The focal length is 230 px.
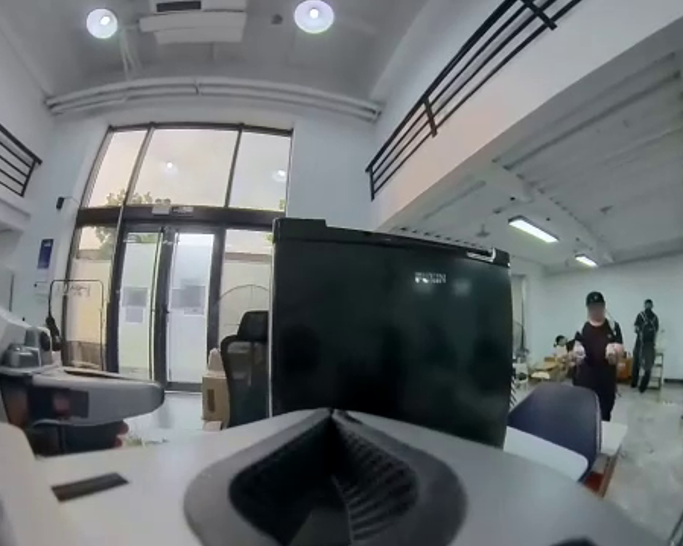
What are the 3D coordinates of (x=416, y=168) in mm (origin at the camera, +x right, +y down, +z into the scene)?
(798, -1142, 2341)

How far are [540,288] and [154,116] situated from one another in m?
8.730

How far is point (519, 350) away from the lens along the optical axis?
160.71 inches

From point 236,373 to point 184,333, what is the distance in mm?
2386

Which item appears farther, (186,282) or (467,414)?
(186,282)

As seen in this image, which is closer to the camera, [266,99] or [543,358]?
[266,99]

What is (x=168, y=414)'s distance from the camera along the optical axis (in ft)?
6.133

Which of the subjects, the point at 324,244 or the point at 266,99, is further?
the point at 266,99

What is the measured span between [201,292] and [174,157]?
237.8cm

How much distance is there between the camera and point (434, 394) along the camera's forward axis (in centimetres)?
27.6

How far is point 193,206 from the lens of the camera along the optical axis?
3069 mm

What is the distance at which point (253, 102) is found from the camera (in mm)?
3429

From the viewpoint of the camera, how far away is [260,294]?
10.544ft

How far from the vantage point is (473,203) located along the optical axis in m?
2.728

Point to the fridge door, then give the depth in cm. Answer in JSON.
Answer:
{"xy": [387, 332], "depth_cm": 27.5}

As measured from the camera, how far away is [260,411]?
1021 millimetres

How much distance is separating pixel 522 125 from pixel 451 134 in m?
0.693

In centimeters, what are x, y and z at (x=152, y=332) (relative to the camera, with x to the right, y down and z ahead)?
(-261.6, 76.1, 255.6)
